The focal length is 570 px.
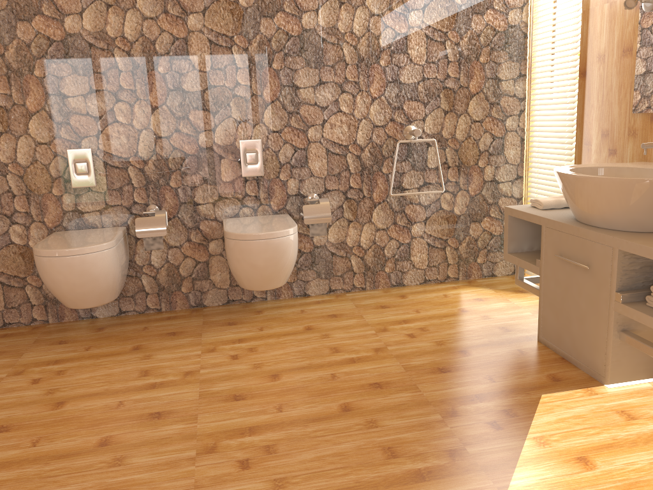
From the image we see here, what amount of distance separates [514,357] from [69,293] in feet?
6.67

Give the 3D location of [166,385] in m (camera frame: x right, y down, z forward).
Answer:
(-0.65, 0.57, 2.30)

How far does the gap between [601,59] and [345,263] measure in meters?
1.69

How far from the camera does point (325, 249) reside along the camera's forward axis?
10.8ft

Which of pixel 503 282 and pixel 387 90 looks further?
pixel 503 282

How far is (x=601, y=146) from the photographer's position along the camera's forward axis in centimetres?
277

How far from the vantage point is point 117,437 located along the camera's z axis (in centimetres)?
193

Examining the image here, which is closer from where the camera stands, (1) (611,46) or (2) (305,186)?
(1) (611,46)

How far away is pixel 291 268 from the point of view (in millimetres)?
2908

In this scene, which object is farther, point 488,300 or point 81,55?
point 488,300

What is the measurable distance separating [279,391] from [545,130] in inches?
84.4

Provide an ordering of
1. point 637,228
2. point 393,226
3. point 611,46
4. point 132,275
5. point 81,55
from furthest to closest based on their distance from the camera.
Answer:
point 393,226 > point 132,275 > point 81,55 > point 611,46 > point 637,228

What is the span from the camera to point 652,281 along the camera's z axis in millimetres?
2043

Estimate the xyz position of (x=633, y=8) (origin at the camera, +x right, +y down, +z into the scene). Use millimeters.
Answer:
(1278, -984, 2354)

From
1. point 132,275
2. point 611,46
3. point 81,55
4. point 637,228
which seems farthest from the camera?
point 132,275

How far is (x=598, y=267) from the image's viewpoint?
2.10 metres

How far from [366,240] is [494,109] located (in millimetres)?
1073

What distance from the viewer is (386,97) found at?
3179mm

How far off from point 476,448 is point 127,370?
4.94 ft

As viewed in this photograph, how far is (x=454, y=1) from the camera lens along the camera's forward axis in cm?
314

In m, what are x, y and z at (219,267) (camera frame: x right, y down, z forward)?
(-0.61, 0.12, 3.19)

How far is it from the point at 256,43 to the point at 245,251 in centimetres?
113

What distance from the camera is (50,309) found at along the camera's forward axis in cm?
306
